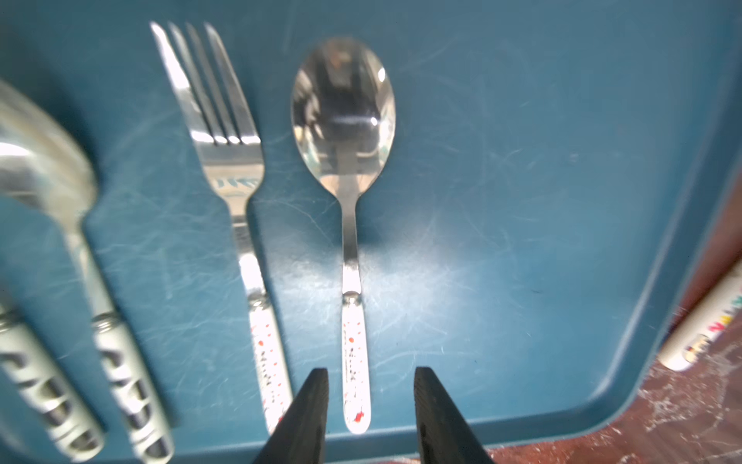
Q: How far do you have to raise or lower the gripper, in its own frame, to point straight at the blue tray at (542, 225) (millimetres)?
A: up by 34 millimetres
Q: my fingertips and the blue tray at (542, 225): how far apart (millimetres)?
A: roughly 102 millimetres
